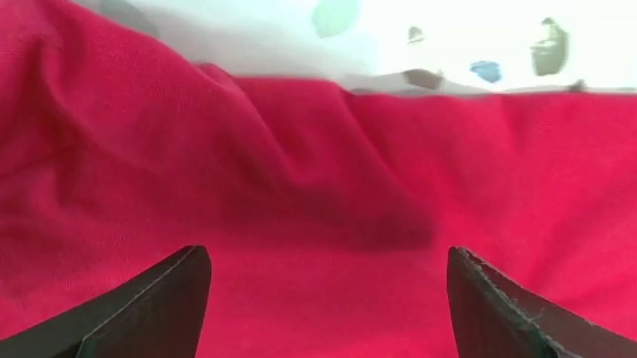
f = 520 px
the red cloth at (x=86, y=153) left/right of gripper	left
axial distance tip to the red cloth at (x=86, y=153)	2.1 centimetres
